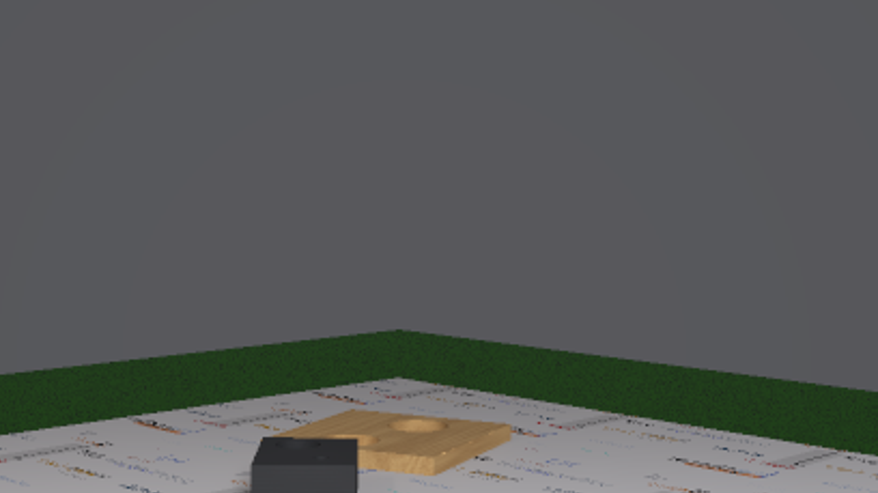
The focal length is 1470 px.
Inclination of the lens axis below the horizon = 4°
